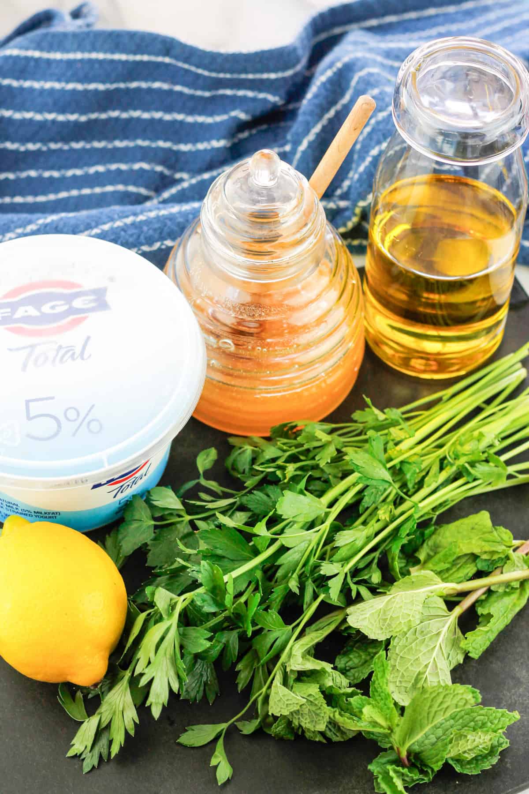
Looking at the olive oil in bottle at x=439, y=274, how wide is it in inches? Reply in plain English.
roughly 2.6 in
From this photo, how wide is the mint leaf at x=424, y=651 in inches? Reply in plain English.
Around 1.0 in across.
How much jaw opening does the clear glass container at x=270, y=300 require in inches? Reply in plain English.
I'd say 2.9 in.
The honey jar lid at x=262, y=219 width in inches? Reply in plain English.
I'd put it at 2.0 in.
